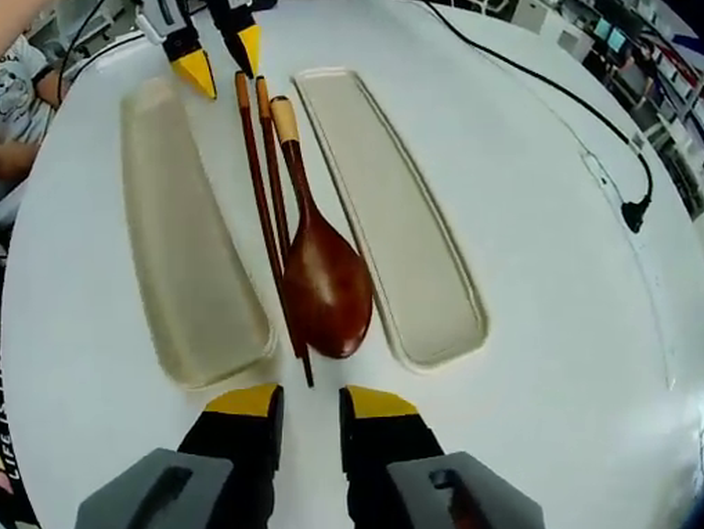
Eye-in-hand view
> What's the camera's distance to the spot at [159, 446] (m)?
0.096
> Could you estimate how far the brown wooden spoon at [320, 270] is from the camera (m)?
0.135
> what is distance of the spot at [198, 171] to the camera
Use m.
0.160
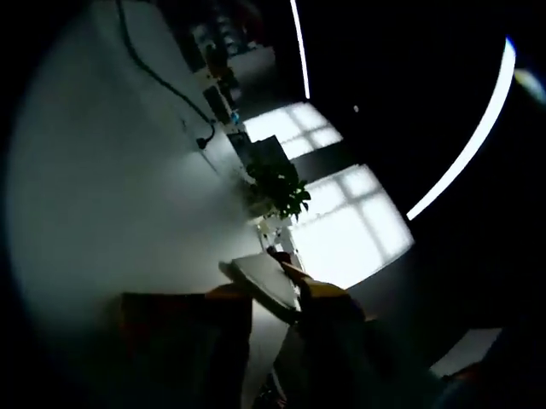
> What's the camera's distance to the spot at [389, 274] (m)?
2.054
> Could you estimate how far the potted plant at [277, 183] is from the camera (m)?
1.060
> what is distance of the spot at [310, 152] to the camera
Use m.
3.149
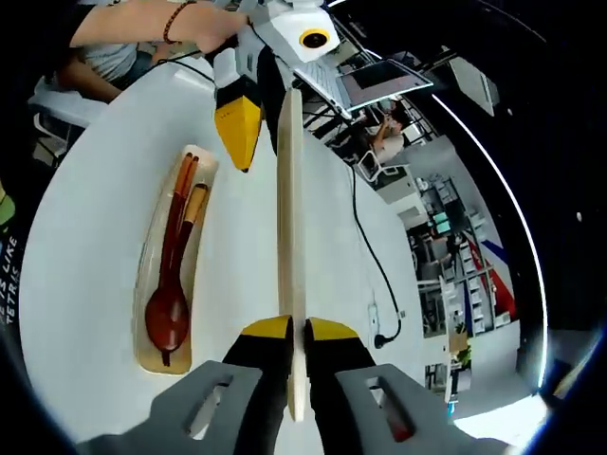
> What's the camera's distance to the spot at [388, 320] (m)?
0.465
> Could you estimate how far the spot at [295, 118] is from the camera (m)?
0.119
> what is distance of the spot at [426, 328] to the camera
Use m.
2.590
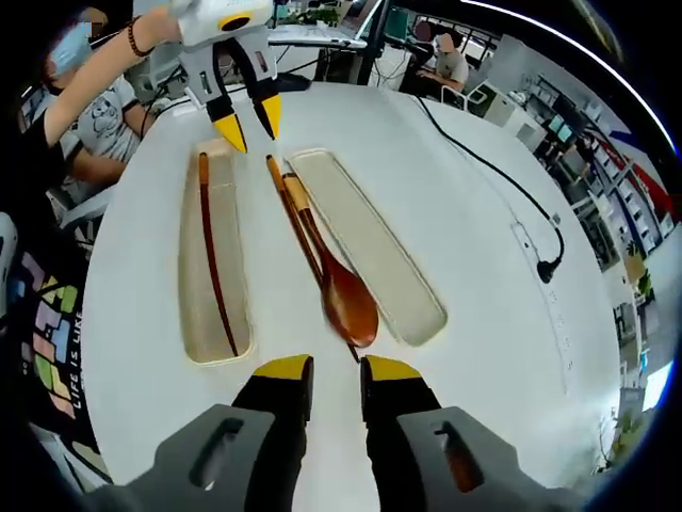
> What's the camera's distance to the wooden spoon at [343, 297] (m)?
0.166
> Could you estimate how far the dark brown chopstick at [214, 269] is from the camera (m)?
0.166
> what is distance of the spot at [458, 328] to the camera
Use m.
0.179
